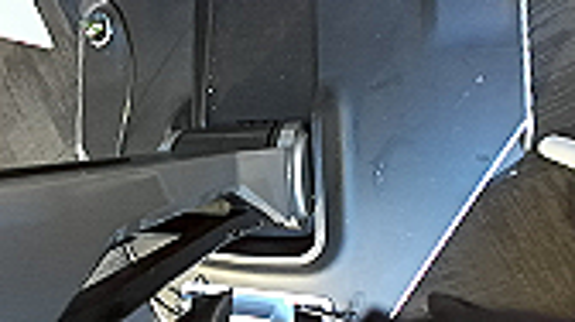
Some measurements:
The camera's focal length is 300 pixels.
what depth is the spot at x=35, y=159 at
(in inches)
About 38.3 in.
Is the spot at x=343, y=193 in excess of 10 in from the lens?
yes
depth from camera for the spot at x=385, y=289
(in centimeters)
36.0 cm.
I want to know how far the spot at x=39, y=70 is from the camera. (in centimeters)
Roughly 91.6 cm.
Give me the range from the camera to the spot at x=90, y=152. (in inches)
Around 19.9 in.
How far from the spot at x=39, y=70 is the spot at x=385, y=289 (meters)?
Around 1.122 m, point to point.
